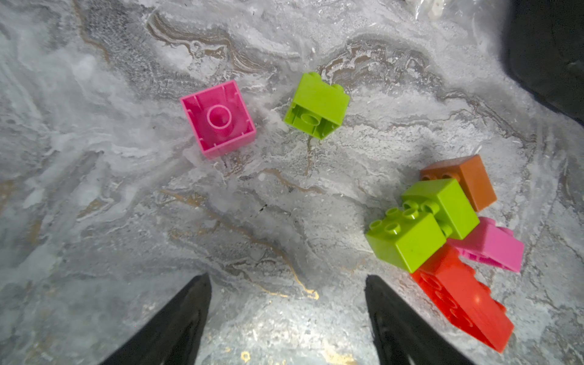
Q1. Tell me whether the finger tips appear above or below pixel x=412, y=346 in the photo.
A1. The finger tips appear above pixel x=412, y=346 in the photo.

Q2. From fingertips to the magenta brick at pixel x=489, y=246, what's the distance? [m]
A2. That's about 0.136 m.

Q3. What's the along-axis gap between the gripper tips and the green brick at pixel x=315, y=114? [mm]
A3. 63 mm more.

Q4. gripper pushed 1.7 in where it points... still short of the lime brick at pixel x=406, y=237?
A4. no

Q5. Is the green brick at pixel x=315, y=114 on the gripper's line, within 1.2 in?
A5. no

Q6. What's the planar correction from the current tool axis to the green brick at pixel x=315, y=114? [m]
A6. The gripper should go 0.017 m right and 0.062 m up.

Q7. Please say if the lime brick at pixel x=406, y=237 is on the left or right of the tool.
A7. Easy: right.

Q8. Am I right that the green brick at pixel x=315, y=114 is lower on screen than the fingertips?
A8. No.

